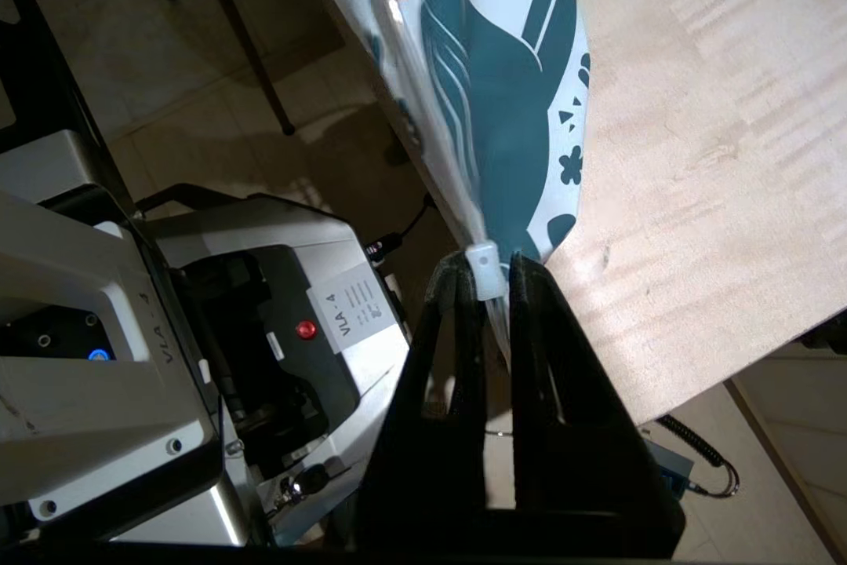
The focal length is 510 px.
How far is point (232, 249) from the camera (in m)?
0.740
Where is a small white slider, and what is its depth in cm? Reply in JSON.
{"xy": [487, 281], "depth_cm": 11.6}
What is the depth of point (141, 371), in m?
0.339
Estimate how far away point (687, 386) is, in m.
0.213
